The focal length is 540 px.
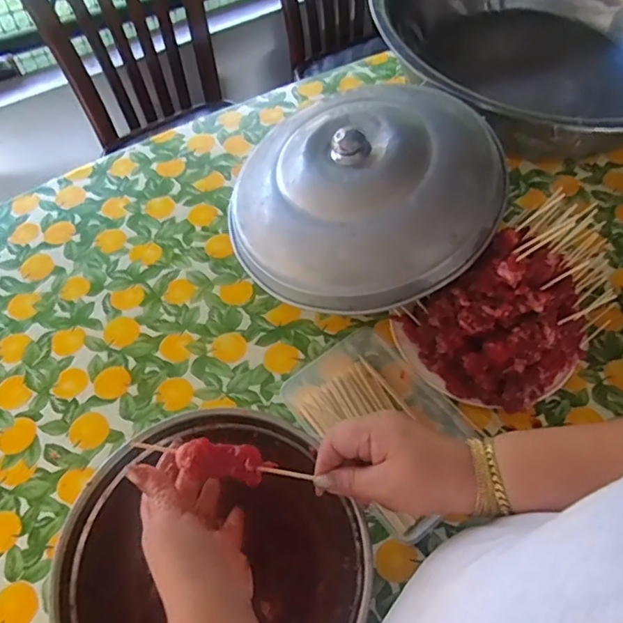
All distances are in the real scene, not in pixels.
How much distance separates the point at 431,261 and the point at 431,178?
0.098 m

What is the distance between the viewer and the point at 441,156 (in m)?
0.652

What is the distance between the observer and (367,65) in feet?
3.474

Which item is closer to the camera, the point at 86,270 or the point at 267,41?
the point at 86,270

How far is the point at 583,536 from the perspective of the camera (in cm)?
24.3

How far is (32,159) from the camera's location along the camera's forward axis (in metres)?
1.404

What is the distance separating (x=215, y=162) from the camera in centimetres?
93.7

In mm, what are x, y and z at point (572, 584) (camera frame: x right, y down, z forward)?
(112, 117, 231)

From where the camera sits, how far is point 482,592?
0.944 ft

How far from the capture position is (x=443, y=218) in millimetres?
634

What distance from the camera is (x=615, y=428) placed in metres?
0.398

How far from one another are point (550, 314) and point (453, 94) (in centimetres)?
34.0

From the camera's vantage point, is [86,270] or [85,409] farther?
[86,270]

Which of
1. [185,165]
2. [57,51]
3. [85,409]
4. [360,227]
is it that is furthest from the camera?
[57,51]

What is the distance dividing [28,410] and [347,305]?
0.435 m

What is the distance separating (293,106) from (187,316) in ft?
1.580

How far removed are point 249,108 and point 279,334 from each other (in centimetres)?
48.9

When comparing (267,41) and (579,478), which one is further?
(267,41)

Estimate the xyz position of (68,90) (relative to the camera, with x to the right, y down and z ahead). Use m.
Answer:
(-0.573, -0.522, 1.275)

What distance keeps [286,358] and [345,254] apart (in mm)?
180

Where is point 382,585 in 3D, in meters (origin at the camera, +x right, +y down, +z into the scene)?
(0.079, 0.303, 0.599)

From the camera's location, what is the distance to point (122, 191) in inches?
35.40

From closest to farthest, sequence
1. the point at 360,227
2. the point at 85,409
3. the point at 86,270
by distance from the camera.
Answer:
the point at 360,227 < the point at 85,409 < the point at 86,270
